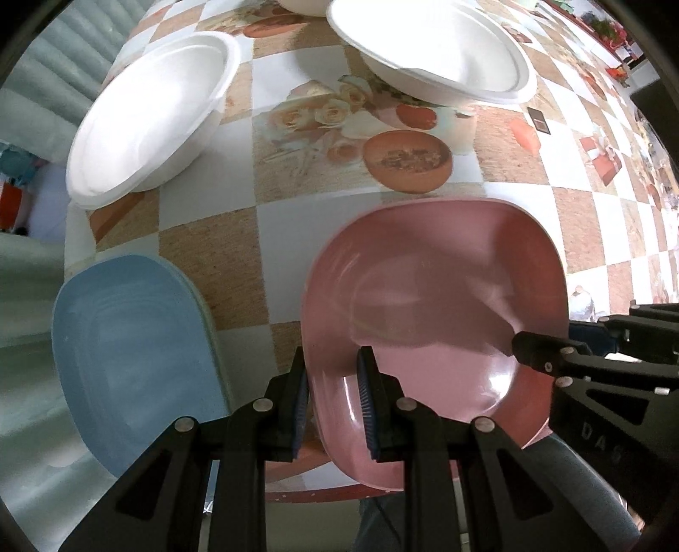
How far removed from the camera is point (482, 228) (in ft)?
0.382

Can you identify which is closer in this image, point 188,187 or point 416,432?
point 416,432

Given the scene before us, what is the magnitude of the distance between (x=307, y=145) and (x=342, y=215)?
48mm

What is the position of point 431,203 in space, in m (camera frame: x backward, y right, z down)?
(-0.109, 0.044, -0.038)

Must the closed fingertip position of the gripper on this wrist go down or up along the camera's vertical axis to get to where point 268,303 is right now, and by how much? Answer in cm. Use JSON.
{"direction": "up", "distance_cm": 2.6}

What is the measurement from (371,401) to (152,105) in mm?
250

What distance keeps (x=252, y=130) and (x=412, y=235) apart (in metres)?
0.113

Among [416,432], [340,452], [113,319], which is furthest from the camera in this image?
[113,319]

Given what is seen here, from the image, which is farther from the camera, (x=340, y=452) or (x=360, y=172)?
(x=360, y=172)

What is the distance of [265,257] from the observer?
132 millimetres

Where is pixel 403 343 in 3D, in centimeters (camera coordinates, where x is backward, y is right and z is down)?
(-12.4, 3.4, 2.8)

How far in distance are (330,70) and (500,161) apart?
0.128 m

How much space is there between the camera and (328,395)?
11.5 cm

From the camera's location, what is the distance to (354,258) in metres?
0.121

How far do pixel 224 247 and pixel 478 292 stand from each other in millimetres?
139

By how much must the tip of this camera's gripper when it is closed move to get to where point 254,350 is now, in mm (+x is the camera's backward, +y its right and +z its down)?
(-1, -42, -1)

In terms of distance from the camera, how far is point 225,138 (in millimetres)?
133

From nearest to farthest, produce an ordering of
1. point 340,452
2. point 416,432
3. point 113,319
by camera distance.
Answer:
point 416,432
point 340,452
point 113,319

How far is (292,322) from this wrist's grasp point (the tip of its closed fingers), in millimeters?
27

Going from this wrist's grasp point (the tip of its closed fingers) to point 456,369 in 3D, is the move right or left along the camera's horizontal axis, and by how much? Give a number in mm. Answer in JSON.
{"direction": "right", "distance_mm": 65}

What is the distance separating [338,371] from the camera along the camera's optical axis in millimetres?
121

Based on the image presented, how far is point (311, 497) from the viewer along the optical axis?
12.9 centimetres

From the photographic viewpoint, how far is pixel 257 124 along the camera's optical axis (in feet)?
0.436

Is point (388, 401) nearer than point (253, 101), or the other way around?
point (388, 401)

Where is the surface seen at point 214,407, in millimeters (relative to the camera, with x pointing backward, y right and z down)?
(-125, -68, 68)

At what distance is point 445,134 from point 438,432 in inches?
6.18

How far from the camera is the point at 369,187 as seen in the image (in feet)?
0.431
